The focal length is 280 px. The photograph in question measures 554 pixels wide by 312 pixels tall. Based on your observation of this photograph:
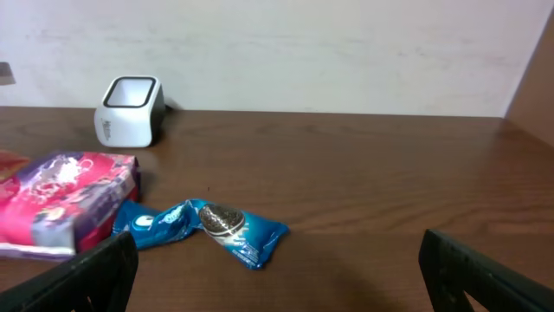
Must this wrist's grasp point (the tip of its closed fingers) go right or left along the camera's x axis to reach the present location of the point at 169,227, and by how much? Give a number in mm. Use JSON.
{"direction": "left", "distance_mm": 104}

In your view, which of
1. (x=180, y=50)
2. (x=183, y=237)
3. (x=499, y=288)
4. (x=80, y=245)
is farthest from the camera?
(x=180, y=50)

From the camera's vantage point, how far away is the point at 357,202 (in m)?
0.36

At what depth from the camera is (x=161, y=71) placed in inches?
21.81

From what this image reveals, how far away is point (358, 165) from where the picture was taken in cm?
42.6

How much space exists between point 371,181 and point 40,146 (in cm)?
52.9

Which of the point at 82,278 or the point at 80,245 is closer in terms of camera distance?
the point at 82,278

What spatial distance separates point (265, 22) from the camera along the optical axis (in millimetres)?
512

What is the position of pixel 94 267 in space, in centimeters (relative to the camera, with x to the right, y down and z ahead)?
(-4.7, 3.0, 7.3)

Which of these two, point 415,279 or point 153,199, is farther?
point 153,199

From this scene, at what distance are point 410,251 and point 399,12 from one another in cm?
42.5

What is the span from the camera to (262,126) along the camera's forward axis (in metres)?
0.53

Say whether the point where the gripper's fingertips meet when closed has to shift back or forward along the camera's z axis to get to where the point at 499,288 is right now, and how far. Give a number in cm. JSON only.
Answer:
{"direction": "back", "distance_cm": 3.1}

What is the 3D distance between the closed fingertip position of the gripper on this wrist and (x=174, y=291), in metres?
0.20

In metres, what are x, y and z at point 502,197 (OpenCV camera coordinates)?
(0.304, 0.056, 0.371)

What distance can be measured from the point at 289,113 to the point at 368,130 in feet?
0.53

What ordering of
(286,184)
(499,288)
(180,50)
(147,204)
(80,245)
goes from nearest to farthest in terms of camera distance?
(499,288) → (80,245) → (147,204) → (286,184) → (180,50)

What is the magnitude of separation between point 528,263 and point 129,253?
367mm

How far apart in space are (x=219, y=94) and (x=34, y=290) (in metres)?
0.54

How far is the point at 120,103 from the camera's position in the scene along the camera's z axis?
45.6 cm

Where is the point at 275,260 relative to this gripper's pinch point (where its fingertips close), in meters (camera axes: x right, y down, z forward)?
(0.001, 0.071, 0.186)

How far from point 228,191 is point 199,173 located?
61mm

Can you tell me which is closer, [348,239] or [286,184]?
[348,239]

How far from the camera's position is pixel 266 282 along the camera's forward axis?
0.857ft

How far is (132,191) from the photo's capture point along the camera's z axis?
0.32m

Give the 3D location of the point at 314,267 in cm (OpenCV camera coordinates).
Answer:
(3.9, 11.0, 27.4)

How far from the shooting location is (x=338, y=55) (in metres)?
0.54
